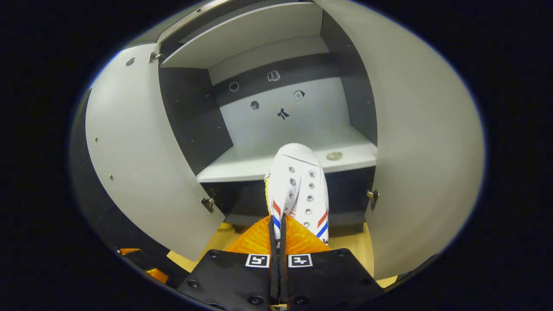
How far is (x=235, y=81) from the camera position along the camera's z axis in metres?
0.448

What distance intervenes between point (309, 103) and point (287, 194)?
0.420m

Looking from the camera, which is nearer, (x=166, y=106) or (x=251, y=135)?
(x=166, y=106)

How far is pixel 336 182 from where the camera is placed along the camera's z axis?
0.442 m

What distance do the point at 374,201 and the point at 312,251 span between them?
226mm

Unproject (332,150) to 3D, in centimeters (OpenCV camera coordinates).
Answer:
(11.9, -2.0, 27.5)

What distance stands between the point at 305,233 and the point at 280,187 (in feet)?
0.199

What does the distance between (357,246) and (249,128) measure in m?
0.627

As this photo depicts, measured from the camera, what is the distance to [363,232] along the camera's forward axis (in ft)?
1.047

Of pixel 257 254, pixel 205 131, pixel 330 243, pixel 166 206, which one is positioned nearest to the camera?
pixel 257 254

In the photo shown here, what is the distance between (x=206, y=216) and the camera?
1.116 feet

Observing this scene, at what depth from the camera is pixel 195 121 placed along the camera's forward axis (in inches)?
15.19

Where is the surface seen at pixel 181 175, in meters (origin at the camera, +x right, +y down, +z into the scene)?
(-0.255, 0.051, 0.302)

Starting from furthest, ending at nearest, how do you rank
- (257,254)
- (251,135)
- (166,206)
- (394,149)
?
(251,135), (166,206), (394,149), (257,254)

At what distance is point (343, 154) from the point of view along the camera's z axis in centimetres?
24.8

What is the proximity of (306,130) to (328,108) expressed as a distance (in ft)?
0.418

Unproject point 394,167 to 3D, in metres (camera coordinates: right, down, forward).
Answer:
(0.173, 0.015, 0.147)

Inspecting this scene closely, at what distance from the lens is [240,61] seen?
400 mm

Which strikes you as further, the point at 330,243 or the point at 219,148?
the point at 219,148

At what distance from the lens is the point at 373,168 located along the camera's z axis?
0.229 m

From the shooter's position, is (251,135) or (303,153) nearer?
(303,153)

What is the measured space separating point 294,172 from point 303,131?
0.381 m

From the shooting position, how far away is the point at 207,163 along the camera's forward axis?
411 mm
